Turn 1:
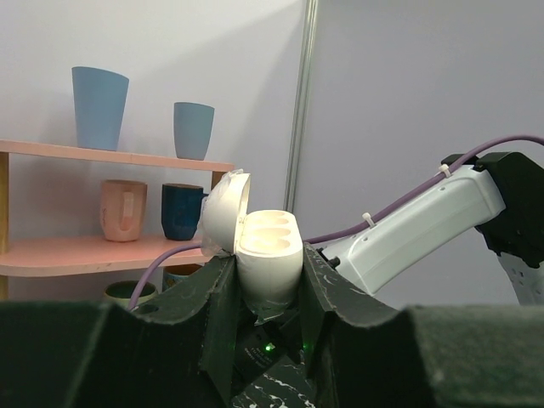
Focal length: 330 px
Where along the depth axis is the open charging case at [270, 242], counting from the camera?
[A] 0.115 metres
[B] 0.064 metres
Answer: A
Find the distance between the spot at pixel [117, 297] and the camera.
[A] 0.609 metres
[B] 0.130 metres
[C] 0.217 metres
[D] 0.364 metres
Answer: A
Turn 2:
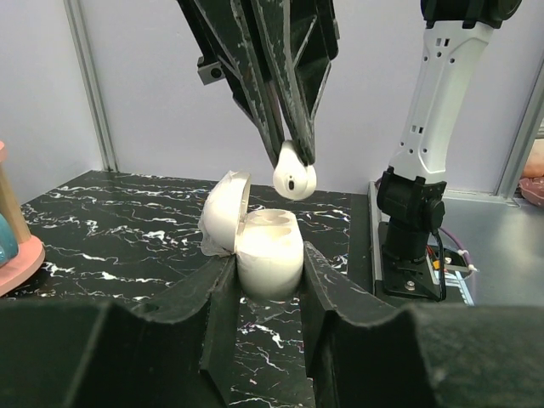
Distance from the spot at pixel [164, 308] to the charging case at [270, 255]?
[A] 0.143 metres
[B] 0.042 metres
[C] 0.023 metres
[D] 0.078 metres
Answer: B
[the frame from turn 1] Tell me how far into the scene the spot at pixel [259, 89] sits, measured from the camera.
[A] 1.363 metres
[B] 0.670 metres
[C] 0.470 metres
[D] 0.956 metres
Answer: D
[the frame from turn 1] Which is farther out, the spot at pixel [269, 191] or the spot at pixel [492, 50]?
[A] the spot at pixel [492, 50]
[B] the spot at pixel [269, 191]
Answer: B
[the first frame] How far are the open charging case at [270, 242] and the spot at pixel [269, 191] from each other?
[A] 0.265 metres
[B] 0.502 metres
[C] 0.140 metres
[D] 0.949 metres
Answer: D
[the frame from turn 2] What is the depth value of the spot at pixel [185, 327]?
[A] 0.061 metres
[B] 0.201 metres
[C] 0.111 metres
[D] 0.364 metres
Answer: A
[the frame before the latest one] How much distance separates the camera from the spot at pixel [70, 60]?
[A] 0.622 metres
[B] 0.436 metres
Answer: A
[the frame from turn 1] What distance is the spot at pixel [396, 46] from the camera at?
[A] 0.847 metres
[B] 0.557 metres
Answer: A
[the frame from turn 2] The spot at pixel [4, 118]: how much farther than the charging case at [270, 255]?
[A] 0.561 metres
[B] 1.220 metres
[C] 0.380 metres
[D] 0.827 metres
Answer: A
